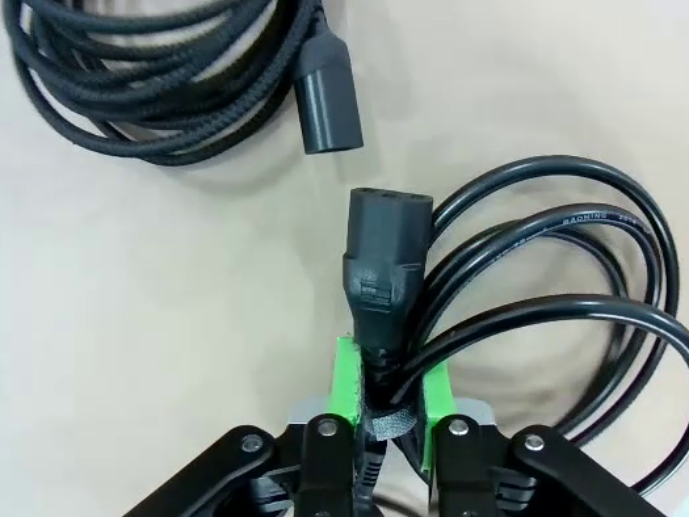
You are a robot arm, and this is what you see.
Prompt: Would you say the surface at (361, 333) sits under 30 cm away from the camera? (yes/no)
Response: Yes.

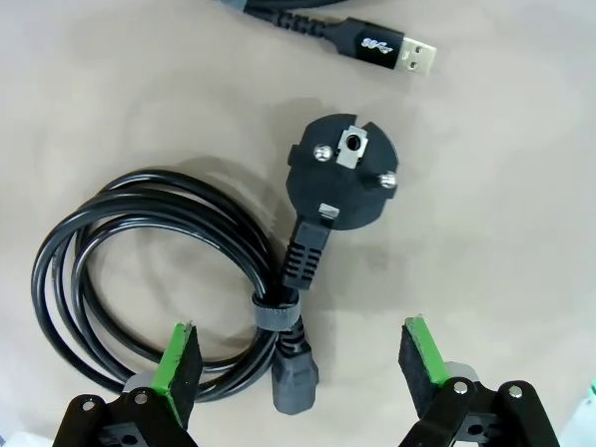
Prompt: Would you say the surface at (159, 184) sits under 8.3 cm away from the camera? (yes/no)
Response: No.

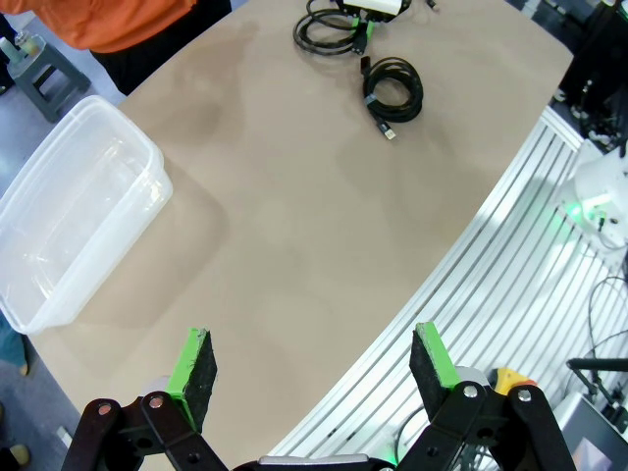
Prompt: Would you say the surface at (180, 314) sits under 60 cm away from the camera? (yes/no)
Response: Yes.

